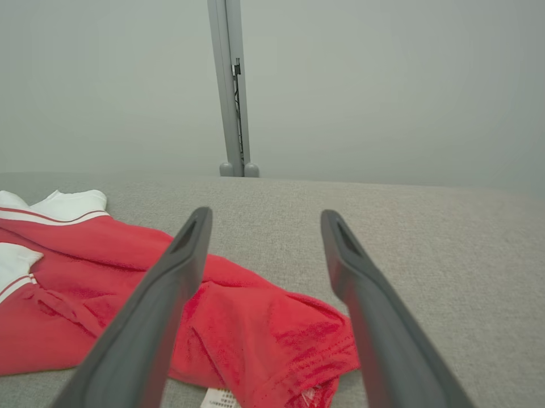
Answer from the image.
Looking at this photo, what's the depth of point <431, 122> (millimeters)?
617
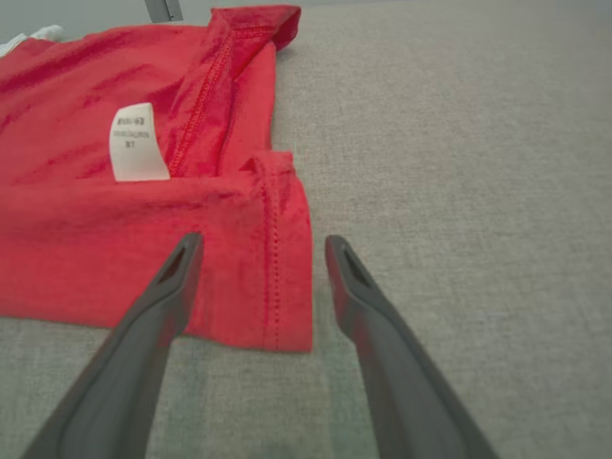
Looking at this photo, what's the depth of point <340, 161> (millimeters)?
168
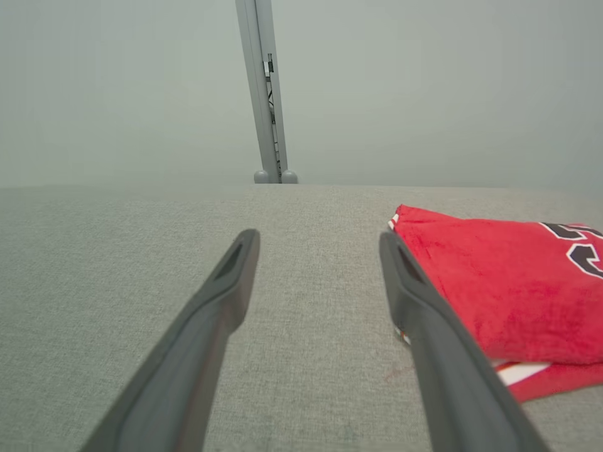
Looking at this photo, what's the depth of point <555, 196> (millimeters)?
382
